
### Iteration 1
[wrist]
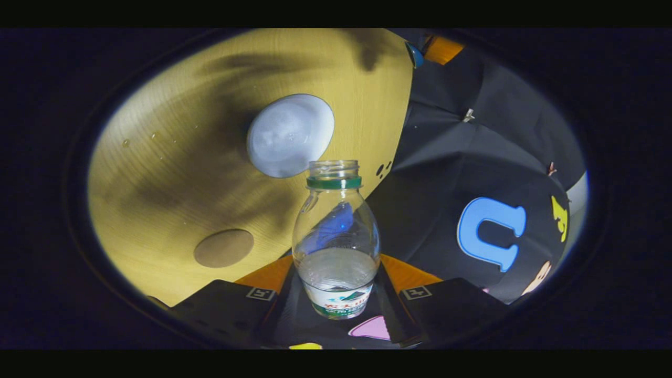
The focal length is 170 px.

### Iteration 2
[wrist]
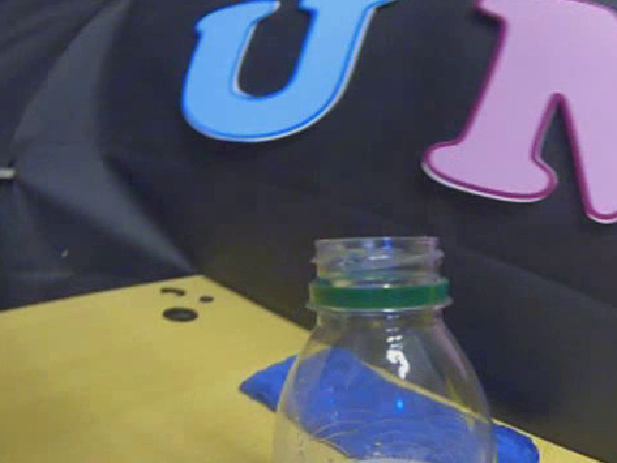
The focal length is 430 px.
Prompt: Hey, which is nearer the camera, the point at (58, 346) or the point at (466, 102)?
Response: The point at (466, 102).

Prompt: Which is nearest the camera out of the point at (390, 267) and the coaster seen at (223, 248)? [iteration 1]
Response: The point at (390, 267).

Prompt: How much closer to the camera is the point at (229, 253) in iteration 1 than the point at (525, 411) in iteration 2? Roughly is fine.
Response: 21 cm.

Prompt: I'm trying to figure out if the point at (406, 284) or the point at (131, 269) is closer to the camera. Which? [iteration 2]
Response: The point at (406, 284).

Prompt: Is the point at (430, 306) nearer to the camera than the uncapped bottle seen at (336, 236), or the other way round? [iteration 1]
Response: The point at (430, 306).

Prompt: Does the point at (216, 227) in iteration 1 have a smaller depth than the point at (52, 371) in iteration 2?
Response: Yes.

